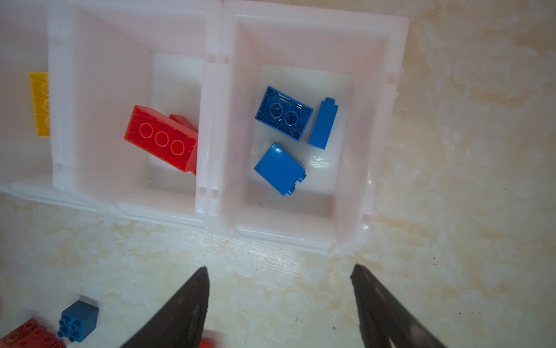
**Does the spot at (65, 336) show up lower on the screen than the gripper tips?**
Yes.

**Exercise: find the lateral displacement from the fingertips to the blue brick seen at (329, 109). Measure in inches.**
Roughly 1.8 in right.

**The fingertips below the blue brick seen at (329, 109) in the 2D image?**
Yes.

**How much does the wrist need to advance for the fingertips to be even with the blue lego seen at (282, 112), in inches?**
5.1 in or so.

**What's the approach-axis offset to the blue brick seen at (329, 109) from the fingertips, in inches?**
4.5 in in the pointing direction.

